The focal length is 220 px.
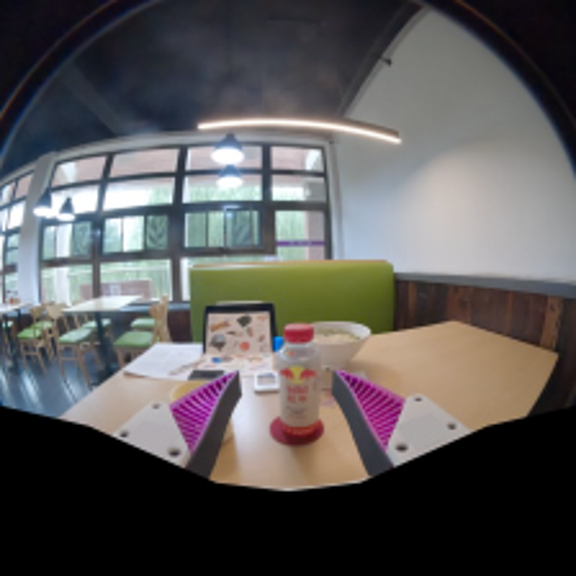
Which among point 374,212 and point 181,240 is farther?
point 181,240

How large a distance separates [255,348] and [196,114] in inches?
133.08

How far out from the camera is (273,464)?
23.5 cm

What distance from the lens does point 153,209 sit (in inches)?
106.22

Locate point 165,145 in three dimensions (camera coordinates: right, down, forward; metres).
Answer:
(-1.965, -2.251, 2.612)

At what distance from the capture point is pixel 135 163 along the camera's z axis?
2465mm

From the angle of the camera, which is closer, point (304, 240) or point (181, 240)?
point (181, 240)

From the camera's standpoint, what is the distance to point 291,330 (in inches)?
11.44

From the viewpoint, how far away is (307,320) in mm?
1353

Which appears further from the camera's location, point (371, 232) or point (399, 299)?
point (371, 232)

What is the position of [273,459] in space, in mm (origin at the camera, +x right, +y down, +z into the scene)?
(-22, 244, 246)

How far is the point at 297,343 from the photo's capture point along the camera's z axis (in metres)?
0.288

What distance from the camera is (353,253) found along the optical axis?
9.084 ft

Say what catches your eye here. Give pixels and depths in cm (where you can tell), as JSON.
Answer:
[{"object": "wooden table", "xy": [477, 361]}, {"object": "small clear bottle", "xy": [302, 381]}, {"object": "tablet-like screen", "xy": [237, 330], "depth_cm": 72.5}, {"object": "round red coaster", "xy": [299, 428], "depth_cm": 29.1}, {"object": "pale bowl", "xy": [335, 338]}, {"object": "green sofa", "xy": [291, 289], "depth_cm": 133.8}]

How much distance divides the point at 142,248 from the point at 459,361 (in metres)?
3.510

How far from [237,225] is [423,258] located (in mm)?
2506

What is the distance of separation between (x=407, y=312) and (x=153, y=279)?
3135mm

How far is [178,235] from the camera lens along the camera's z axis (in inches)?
113.78
